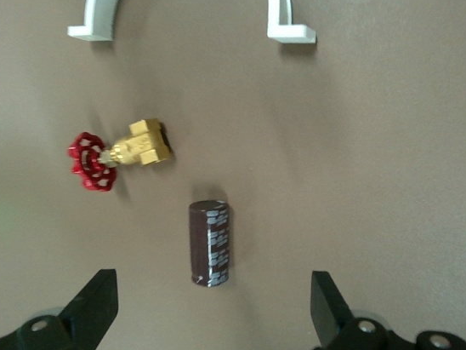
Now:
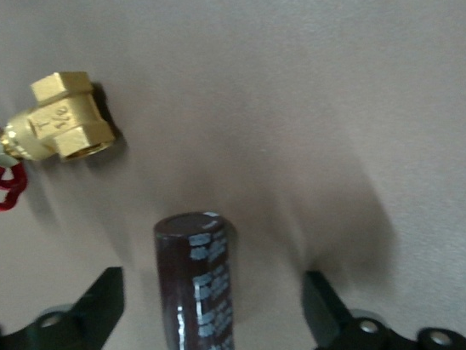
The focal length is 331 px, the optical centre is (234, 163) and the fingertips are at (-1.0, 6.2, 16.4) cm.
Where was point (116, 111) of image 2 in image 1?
[172, 139]
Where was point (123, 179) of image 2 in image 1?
[172, 178]
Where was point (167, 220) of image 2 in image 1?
[196, 202]
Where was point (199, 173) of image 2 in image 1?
[215, 177]
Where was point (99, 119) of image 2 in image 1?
[163, 144]
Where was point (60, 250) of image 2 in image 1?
[131, 217]
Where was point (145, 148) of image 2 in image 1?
[186, 161]
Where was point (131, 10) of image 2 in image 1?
[183, 84]
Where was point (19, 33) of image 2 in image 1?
[119, 90]
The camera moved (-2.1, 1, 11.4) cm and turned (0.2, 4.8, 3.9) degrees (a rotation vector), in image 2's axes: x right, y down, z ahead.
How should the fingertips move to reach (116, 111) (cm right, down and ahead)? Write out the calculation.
Same point in image 1: (172, 139)
Lens distortion: small
Corrected for the turn = (172, 139) rotated by (-0.2, -4.8, -3.9) degrees = (141, 145)
Shift in y = 145 − 111 = 34 px
Pixels from centre = 145 − 163 = -18 px
Depth = (focal length × move down − pixels from centre × move ahead) / shift = (331 × 1 − (-18) × 11.4) / 34 = (331 − (-205.2)) / 34 = 536.2 / 34 = 15.8 cm
Right of the camera = (x − centre x) × depth / focal length = (116 − 234) × 15.8 / 331 = -5.6 cm
Down from the camera = (y − centre y) × depth / focal length = (111 − 163) × 15.8 / 331 = -2.5 cm
Offset = (right, down, depth) − fingertips = (-5.6, -2.5, 15.8) − (-1.0, 6.2, 16.4) = (-4.6, -8.7, -0.6) cm
Between the fingers? no
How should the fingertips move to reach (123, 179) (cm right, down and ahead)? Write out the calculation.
Same point in image 1: (172, 178)
Lens distortion: small
Corrected for the turn = (172, 178) rotated by (-0.2, -4.8, -3.9) degrees = (144, 185)
Shift in x = 144 − 123 = 21 px
Pixels from centre = 144 − 234 = -90 px
Depth = (focal length × move right − pixels from centre × move ahead) / shift = (331 × (-2.1) − (-90) × 11.4) / 21 = (-695.1 − (-1026)) / 21 = 330.9 / 21 = 15.8 cm
Right of the camera = (x − centre x) × depth / focal length = (123 − 234) × 15.8 / 331 = -5.3 cm
Down from the camera = (y − centre y) × depth / focal length = (179 − 163) × 15.8 / 331 = 0.8 cm
Offset = (right, down, depth) − fingertips = (-5.3, 0.8, 15.8) − (-1.0, 6.2, 16.4) = (-4.3, -5.4, -0.6) cm
Between the fingers? no
